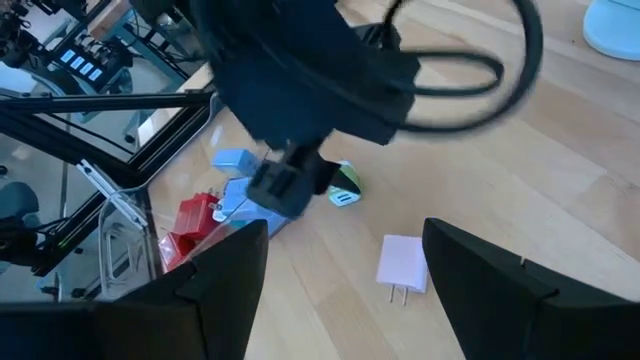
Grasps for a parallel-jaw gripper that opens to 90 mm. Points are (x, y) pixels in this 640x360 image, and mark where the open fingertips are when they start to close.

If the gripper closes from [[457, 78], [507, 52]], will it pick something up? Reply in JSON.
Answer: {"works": true}

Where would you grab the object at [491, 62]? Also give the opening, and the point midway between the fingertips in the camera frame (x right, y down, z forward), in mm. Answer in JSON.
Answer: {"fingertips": [[467, 81], [511, 54]], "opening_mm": 52, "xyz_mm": [189, -122, 358]}

